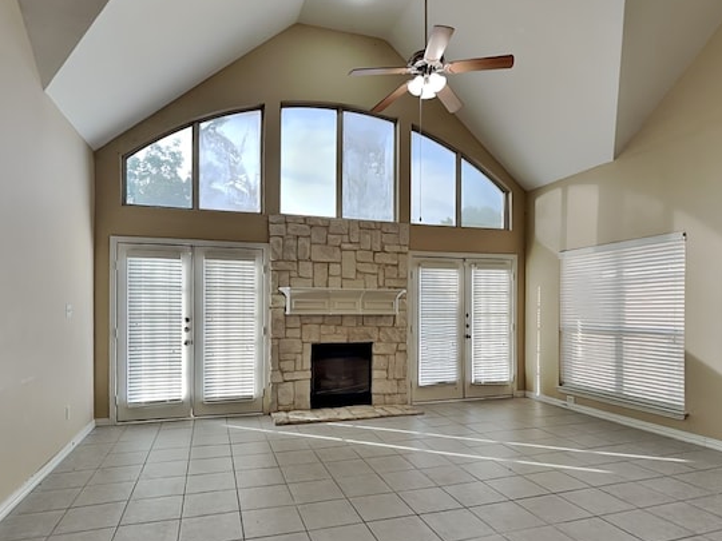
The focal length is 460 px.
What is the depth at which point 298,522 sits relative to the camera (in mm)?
2926

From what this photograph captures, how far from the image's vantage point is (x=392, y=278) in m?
6.19

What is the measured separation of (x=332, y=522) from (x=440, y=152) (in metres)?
5.22

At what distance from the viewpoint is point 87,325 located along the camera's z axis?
186 inches

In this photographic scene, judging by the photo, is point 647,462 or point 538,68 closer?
point 647,462

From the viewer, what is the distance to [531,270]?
6.91m

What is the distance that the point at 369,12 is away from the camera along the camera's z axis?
5722mm

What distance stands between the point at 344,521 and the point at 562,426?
10.8 ft

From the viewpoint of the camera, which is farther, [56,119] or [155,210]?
[155,210]

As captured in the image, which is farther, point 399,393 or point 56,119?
point 399,393

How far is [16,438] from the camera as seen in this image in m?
3.09

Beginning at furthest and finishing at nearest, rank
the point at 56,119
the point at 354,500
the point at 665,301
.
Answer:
the point at 665,301, the point at 56,119, the point at 354,500

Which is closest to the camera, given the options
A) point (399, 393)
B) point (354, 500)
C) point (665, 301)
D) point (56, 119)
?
point (354, 500)

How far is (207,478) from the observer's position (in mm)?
3596

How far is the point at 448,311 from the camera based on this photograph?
21.4 feet

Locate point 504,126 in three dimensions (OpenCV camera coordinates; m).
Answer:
(1.95, -1.97, 6.27)

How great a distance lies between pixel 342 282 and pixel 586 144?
344cm

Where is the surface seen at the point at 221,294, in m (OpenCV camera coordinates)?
(-1.70, 0.29, 5.47)

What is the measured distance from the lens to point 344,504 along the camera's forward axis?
321 cm

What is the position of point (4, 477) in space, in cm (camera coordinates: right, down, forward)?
(-237, 137, 294)

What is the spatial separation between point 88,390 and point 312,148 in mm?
3908

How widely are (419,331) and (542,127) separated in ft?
10.2

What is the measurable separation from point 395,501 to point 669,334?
3.52 metres
